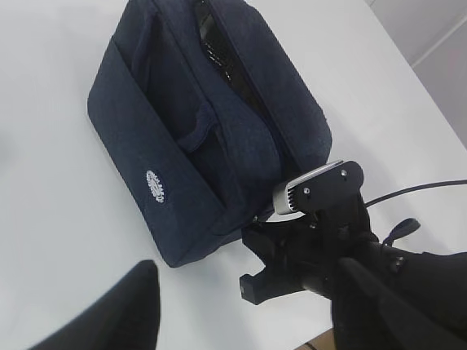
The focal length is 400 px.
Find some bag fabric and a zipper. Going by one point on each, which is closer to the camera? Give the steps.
Bag fabric: pixel (205, 117), depth ≈ 29.7 cm
Zipper: pixel (220, 52), depth ≈ 34.9 cm
Comparison: 29.7 < 34.9
Closer: bag fabric
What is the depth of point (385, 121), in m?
0.696
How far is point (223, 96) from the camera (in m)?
0.298
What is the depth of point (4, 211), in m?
0.378
